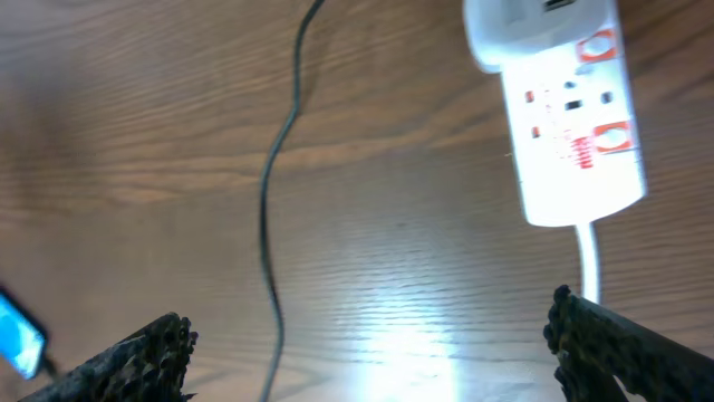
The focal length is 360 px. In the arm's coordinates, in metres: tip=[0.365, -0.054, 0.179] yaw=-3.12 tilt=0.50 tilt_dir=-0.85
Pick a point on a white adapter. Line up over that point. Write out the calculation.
White adapter: at (553, 49)
Spot straight below the gripper: (438, 234)
Gap right in the image ~ 0.065 m
Gap up in the image ~ 0.113 m
Image right, in the arm's axes = (cos(yaw), sin(yaw)) = (cos(-3.12), sin(-3.12)) = (-1.000, -0.022)
Image up, in the arm's axes = (-sin(yaw), cos(yaw)) = (0.022, -1.000)
Move = gap right * image right + gap up * image up = 0.065 * (-1.000, -0.022) + 0.113 * (0.022, -1.000) = (-0.063, -0.114) m
New position = tip + move = (0.365, -0.054) + (-0.063, -0.114) = (0.302, -0.168) m
Length of the move = sqrt((-0.063)**2 + (-0.114)**2) = 0.130 m
Lined up before moving (within 0.02 m)? 0.130 >= 0.02, so no
